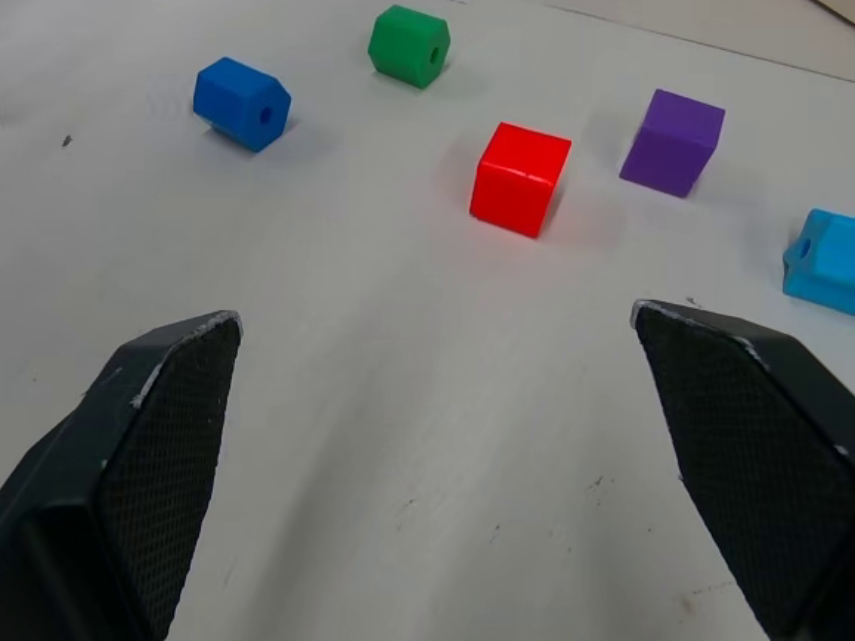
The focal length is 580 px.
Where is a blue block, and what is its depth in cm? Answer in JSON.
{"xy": [245, 102], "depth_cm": 22.9}
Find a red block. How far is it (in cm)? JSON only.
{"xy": [522, 164], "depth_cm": 20.9}
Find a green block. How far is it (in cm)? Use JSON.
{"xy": [409, 42], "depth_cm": 26.7}
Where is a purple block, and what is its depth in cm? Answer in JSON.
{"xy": [680, 132], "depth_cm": 22.4}
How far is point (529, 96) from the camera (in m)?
0.287
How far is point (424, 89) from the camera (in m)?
0.287
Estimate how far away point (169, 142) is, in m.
0.254
